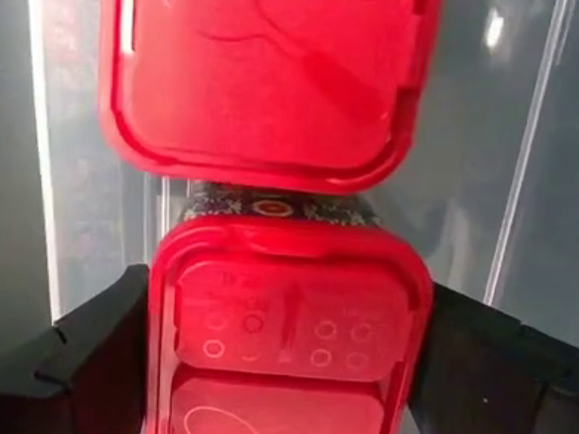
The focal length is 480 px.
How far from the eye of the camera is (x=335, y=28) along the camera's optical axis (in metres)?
0.07

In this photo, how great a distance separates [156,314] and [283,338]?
0.02m

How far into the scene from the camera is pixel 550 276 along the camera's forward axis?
183 millimetres

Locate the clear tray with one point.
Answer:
(575, 157)

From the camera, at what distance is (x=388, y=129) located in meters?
0.08

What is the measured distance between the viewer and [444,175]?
0.17 m

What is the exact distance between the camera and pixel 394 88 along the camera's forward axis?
7.4cm

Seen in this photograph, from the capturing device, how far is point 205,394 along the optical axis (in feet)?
0.26

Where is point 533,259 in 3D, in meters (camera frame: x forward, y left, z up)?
(0.180, -0.084, -0.015)

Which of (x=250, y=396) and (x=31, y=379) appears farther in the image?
(x=250, y=396)

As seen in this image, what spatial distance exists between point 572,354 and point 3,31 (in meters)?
0.16

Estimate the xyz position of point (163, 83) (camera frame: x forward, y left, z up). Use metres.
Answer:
(0.069, 0.019, 0.020)

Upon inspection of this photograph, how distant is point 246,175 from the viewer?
0.247 ft

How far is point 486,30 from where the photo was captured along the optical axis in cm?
15.3

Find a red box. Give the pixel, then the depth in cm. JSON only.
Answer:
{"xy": [273, 365], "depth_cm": 8.1}

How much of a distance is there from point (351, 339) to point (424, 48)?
47 mm

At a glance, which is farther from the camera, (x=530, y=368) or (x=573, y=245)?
(x=573, y=245)

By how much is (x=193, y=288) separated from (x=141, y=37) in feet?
0.13

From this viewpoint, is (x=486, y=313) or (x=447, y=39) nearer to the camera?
(x=486, y=313)
